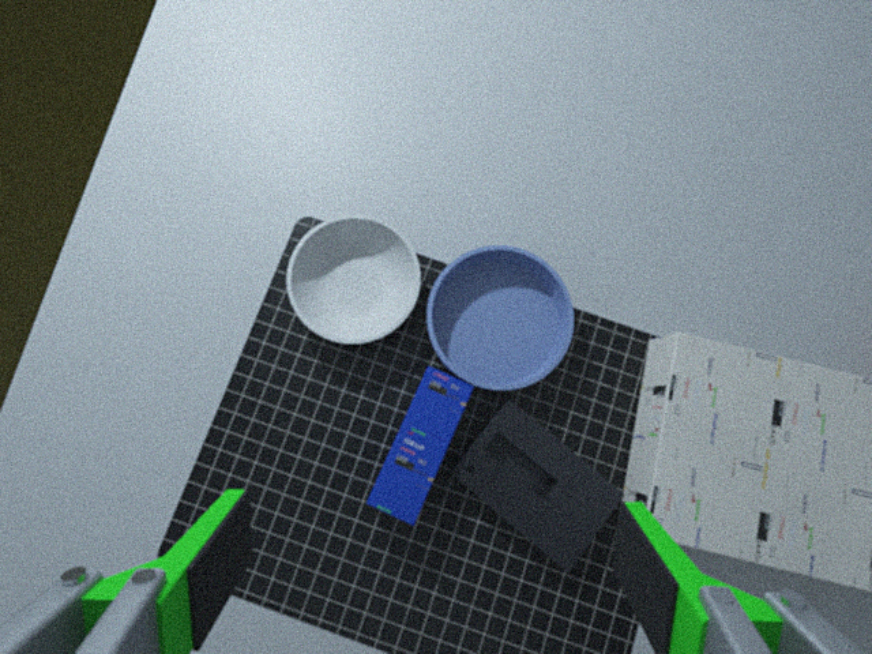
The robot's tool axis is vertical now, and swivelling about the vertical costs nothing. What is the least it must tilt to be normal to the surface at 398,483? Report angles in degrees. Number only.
0
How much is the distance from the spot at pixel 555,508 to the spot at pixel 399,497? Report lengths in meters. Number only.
0.11
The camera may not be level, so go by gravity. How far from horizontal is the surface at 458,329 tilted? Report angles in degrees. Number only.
0
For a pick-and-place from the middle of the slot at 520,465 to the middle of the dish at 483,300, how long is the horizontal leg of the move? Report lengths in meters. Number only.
0.11
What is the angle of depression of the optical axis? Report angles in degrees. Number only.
81
